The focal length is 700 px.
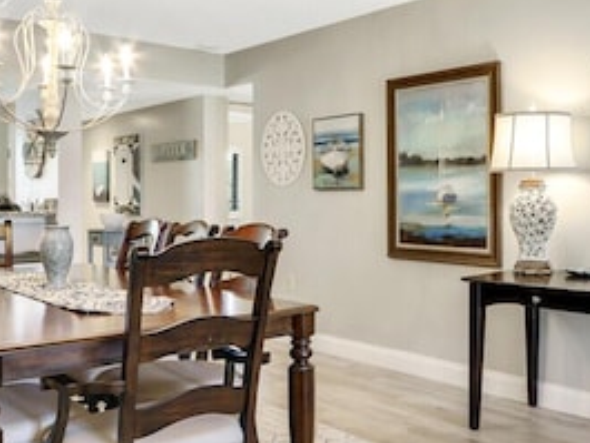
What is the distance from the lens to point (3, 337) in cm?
203

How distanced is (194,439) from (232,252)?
0.54 meters

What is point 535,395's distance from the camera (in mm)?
3613

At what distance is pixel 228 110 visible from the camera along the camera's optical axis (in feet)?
23.9

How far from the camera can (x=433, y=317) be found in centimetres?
427

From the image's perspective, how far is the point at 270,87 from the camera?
5612mm

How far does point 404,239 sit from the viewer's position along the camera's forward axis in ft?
14.5

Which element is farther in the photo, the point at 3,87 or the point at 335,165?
the point at 3,87

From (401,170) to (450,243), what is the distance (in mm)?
611

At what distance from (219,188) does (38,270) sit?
3807mm

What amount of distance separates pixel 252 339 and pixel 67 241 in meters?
1.17

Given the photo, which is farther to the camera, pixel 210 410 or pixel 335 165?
pixel 335 165

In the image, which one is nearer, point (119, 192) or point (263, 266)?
point (263, 266)

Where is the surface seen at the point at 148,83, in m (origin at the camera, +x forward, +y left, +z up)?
(6.10, 1.20, 1.17)

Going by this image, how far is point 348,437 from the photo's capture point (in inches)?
131

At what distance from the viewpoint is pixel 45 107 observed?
3098 mm

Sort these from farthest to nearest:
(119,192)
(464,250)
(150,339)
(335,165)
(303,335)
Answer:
(119,192), (335,165), (464,250), (303,335), (150,339)

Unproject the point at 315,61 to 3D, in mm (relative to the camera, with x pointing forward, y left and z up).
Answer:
(5159, -160, 1184)

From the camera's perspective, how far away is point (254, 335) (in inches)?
82.5

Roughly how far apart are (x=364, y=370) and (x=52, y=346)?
9.39 feet

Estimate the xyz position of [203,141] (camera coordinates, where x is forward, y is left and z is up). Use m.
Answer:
(7.21, 0.87, 0.81)

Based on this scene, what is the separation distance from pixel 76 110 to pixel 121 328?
5.16 meters

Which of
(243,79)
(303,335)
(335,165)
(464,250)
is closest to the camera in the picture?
(303,335)
